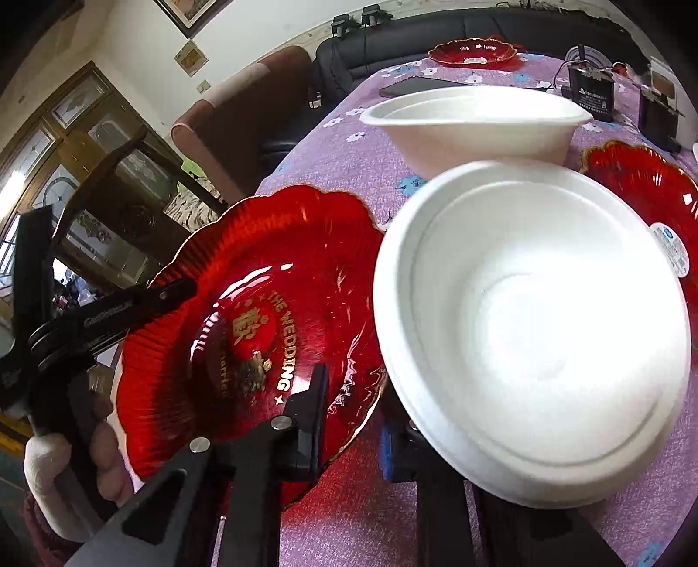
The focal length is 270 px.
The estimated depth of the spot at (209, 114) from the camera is 827 mm.
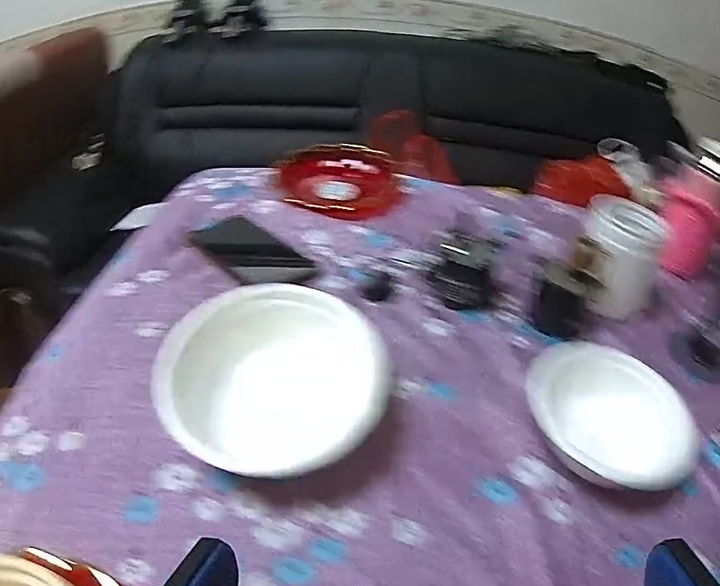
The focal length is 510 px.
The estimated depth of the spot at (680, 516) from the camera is 289 mm.
